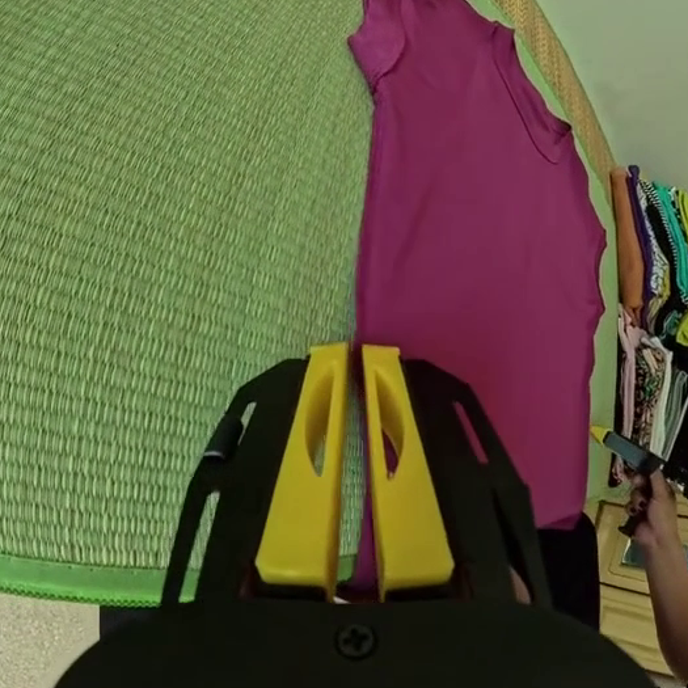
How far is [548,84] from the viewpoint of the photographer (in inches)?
22.47

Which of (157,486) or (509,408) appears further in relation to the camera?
(509,408)

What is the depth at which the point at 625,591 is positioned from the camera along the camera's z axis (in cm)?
122.5

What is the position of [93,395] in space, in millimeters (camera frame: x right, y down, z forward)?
(-114, 22, 145)

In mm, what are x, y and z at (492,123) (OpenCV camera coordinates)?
(179, -272, 388)

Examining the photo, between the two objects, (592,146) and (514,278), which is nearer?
(514,278)

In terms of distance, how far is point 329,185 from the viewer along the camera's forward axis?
0.784 feet

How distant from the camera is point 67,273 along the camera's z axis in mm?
140

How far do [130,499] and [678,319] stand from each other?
1.268 m

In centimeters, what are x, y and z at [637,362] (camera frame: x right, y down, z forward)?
(82.2, 4.2, 83.8)

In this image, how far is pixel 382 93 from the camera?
0.256m

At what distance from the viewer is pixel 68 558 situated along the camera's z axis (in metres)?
0.127

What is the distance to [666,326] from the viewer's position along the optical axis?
879 mm

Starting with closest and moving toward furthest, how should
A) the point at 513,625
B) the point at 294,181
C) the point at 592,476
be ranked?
the point at 513,625, the point at 294,181, the point at 592,476

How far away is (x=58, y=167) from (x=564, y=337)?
62.2 centimetres

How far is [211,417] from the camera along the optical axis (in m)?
0.181

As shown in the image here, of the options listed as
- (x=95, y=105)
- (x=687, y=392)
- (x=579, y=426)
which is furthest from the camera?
(x=687, y=392)

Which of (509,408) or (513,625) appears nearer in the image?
(513,625)

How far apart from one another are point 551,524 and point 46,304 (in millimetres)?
707

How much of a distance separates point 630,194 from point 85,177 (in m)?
1.263

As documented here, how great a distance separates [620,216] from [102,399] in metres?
1.245

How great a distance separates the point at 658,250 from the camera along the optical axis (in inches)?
31.46

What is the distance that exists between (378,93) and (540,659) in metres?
0.332
